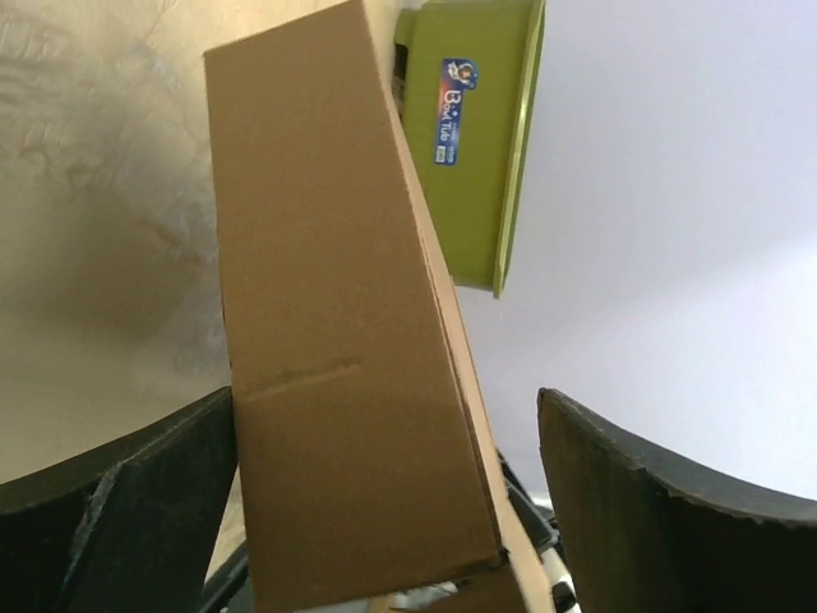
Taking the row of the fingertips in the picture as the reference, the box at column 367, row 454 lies below it.
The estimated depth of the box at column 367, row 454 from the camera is 13 centimetres.
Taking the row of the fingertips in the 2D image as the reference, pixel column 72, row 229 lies above it.
